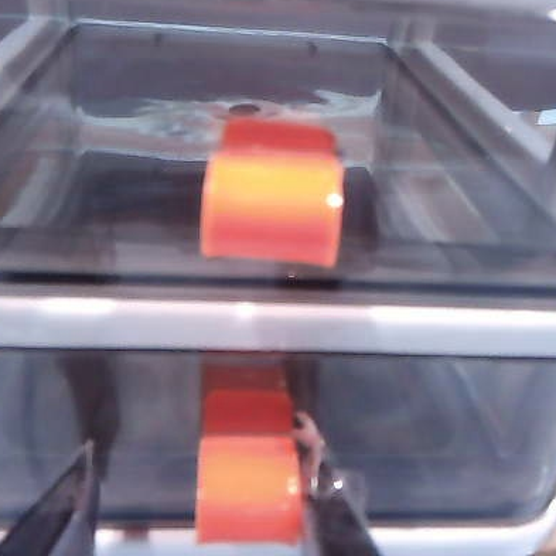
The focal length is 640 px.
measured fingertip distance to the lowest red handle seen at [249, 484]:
0.7 centimeters
